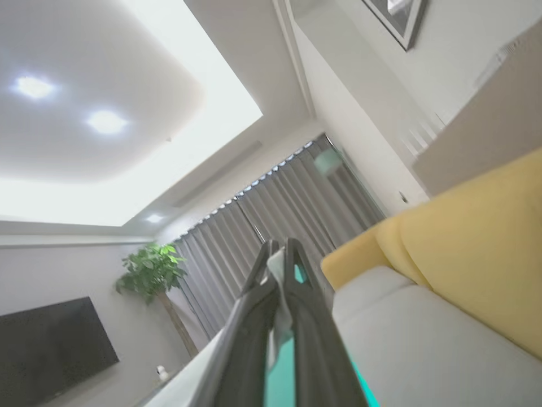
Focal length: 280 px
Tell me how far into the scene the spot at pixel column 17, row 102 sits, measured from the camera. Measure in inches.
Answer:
around 69.7in
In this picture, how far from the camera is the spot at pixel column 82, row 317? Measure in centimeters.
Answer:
around 251.9cm
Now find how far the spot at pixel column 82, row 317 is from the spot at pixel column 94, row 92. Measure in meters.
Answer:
around 1.966m
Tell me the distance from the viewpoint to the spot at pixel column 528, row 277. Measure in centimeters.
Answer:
around 43.1cm
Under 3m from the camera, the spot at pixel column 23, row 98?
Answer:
yep
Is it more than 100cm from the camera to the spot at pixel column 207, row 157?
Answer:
yep
